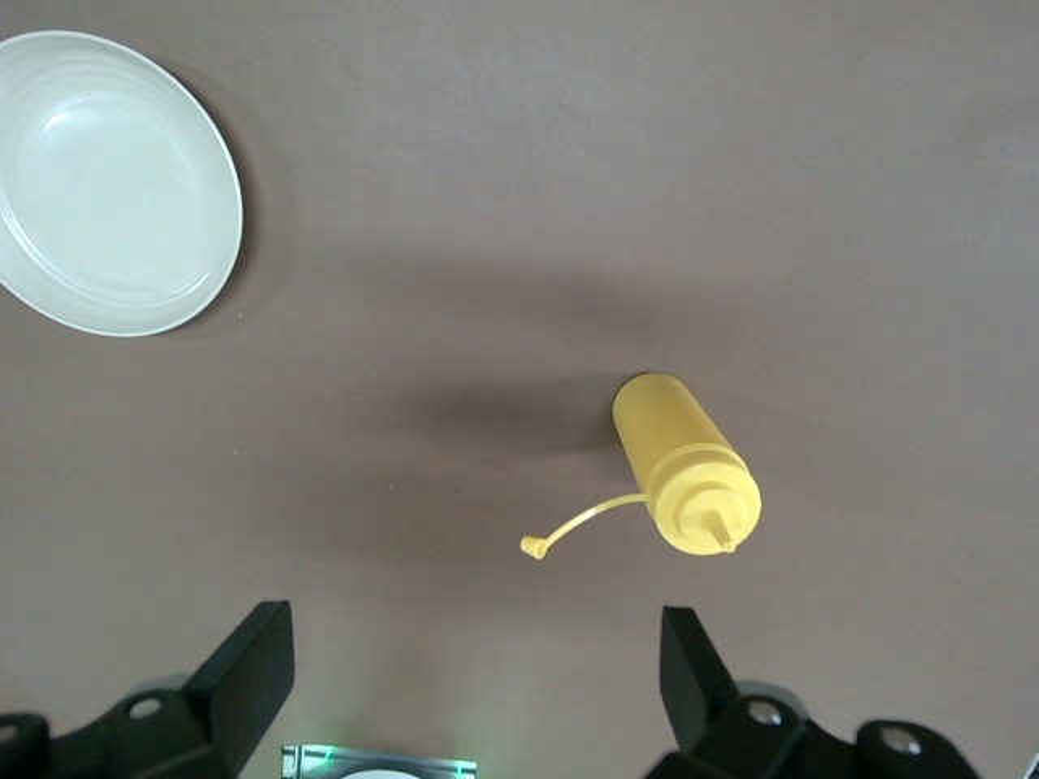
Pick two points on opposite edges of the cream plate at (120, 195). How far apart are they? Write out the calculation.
True span ≈ 19.5 cm
Opposite edges: (120, 46), (120, 335)
Span in pixels = 335 - 46 = 289 px
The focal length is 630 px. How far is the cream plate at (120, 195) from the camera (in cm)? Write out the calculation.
Depth = focal length * true span / span in pixels = 630 * 19.5 / 289 = 42.5 cm
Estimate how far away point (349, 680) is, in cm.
60.3
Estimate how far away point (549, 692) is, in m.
0.611
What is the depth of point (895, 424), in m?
0.521
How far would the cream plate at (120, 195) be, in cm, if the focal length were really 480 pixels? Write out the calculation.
Depth = focal length * true span / span in pixels = 480 * 19.5 / 289 = 32.4 cm
